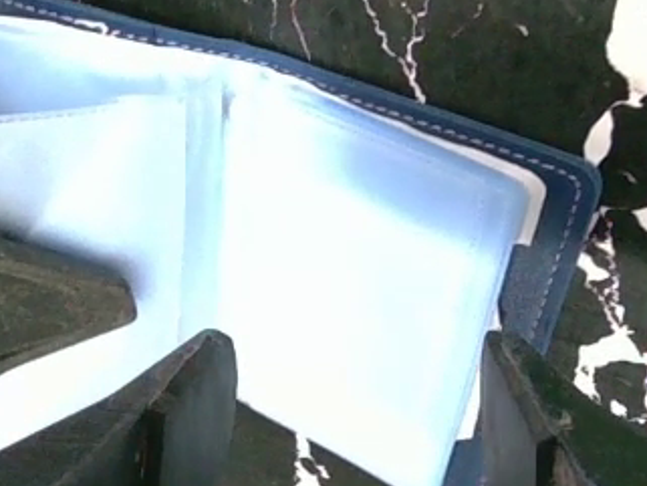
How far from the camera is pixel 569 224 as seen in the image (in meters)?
0.172

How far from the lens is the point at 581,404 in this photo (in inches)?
4.11

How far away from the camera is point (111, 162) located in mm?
186

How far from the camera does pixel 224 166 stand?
0.653ft

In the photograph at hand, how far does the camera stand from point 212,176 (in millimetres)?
199

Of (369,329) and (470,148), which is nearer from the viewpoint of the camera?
(470,148)

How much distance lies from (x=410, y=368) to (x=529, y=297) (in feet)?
0.105

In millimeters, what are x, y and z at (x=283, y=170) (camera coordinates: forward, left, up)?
(193, 8, 16)

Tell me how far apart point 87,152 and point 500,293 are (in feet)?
0.295

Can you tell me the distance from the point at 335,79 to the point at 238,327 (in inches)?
2.70

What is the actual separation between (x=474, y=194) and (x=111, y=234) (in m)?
0.079

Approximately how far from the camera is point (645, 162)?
0.159m

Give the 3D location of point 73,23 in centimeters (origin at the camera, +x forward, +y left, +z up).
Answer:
(20.4, 5.6, 5.0)

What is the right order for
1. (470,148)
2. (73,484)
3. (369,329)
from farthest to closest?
1. (369,329)
2. (470,148)
3. (73,484)

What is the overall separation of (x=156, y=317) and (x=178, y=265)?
0.014 metres

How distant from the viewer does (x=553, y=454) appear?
88mm

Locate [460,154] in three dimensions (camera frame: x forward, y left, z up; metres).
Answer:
(0.174, -0.028, 0.018)

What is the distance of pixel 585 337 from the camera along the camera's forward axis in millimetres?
185

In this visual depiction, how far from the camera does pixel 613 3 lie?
0.148 meters

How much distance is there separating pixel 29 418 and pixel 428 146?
11.5 centimetres

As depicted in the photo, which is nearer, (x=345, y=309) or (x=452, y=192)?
(x=452, y=192)

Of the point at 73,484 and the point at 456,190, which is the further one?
the point at 456,190

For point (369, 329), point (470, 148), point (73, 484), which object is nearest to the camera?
point (73, 484)
